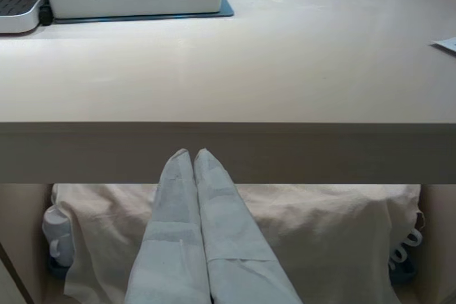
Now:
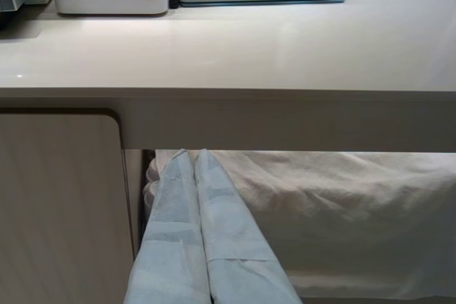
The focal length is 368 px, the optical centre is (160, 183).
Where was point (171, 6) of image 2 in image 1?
[41, 23]
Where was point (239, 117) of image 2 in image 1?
[74, 150]
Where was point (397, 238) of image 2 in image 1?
[311, 263]
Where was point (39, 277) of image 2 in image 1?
out of view
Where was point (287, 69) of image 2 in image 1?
[128, 97]
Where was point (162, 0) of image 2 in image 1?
[27, 18]
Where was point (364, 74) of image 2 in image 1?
[211, 101]
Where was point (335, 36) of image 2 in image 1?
[203, 56]
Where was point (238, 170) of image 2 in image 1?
[141, 193]
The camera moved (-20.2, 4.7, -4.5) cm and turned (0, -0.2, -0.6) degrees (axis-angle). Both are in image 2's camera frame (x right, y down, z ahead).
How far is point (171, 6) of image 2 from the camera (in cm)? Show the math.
Match in image 1: (41, 23)
Lens distortion: small
Without the rotation = (41, 23) rotated by (0, 0.2, 0.6) degrees = (44, 22)
Shift in x = 44 - 171 = -127 px
Pixels from centre = 44 - 160 = -116 px
Depth = (focal length · move right - pixels from centre · move ahead) / shift = (368 · (-20.2) - (-116) · (-4.5)) / (-127) = (-7433.6 - 522) / (-127) = -7955.6 / (-127) = 62.6 cm
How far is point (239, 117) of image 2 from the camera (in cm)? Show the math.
Match in image 1: (74, 150)
Lens distortion: small
Without the rotation = (74, 150) rotated by (0, 0.2, 0.6) degrees = (76, 149)
Shift in x = 76 - 239 = -163 px
Pixels from centre = 76 - 160 = -84 px
Depth = (focal length · move right - pixels from centre · move ahead) / shift = (368 · (-20.2) - (-84) · (-4.5)) / (-163) = (-7433.6 - 378) / (-163) = -7811.6 / (-163) = 47.9 cm
